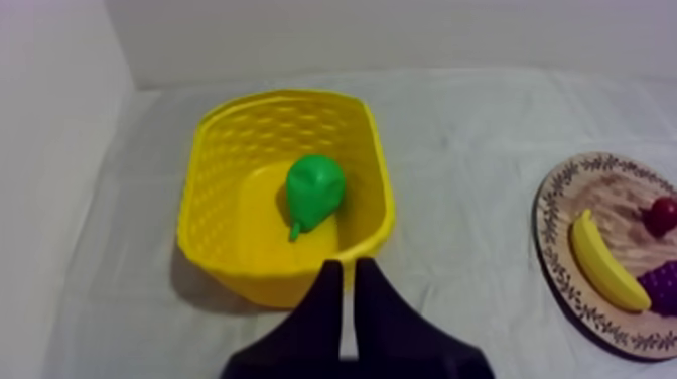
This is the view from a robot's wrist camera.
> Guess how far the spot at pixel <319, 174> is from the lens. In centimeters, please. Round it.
Its depth is about 43 cm.
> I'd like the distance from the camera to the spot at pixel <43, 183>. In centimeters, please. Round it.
I'd say 39 cm.
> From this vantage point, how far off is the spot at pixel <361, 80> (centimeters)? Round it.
Looks like 64 cm.
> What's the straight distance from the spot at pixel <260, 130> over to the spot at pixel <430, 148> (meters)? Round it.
They're about 0.24 m apart.
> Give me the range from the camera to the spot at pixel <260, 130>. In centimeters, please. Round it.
That's 47 cm.
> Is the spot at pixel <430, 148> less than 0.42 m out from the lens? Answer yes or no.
No.
